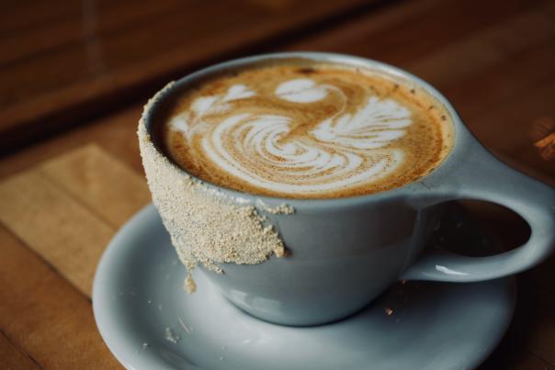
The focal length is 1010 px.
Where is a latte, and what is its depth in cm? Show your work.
Location: (308, 131)
Edges: (164, 128), (451, 131)
Size in pixels = sqrt((451 - 164)^2 + (131 - 128)^2) = 287 px
True size: about 9.0 cm
Distance from the camera = focal length * true size / size in pixels = 1010 * 9.0 / 287 = 31.7 cm
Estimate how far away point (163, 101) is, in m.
0.325
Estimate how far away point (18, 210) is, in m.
0.365
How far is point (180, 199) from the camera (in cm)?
28.5
